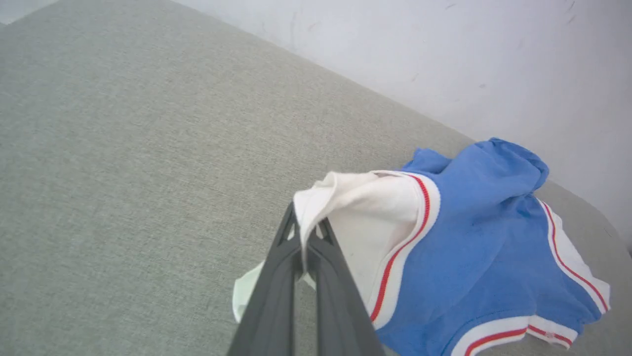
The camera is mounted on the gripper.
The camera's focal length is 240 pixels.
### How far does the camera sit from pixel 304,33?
477 millimetres

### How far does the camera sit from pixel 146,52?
265 millimetres

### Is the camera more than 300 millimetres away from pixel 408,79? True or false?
true

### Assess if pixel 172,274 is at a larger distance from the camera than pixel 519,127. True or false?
false

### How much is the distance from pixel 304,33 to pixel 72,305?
505 millimetres

